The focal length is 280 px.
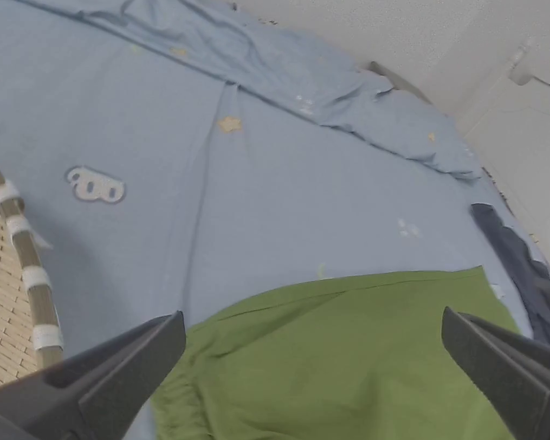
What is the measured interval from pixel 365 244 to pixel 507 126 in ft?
3.577

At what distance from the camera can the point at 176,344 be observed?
0.095 meters

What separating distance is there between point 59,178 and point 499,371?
11.19 inches

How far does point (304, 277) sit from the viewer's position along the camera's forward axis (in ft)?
0.850

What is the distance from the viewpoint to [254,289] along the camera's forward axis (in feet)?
0.750

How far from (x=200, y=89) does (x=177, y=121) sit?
10.0 centimetres

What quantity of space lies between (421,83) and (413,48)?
24.8cm

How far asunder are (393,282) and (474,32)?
1692mm

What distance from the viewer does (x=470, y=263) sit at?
1.382ft

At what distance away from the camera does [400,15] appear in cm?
115.9

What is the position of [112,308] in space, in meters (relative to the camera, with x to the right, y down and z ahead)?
(-0.105, 0.059, 0.171)

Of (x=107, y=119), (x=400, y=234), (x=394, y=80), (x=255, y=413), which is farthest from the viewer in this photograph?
(x=394, y=80)

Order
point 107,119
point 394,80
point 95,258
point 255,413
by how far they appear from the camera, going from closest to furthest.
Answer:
point 255,413 → point 95,258 → point 107,119 → point 394,80

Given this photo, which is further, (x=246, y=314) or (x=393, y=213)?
(x=393, y=213)

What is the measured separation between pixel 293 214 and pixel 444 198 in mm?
428

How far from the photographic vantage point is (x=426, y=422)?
0.610ft

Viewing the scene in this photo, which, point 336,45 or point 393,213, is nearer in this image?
point 393,213

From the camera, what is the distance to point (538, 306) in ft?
1.366

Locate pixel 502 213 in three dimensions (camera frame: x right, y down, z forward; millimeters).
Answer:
(700, 2, 708)

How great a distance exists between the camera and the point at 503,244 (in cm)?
49.6

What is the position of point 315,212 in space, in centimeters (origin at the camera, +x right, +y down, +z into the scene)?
(4.7, -0.9, 32.4)

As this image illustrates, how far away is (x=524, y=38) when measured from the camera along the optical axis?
0.805m
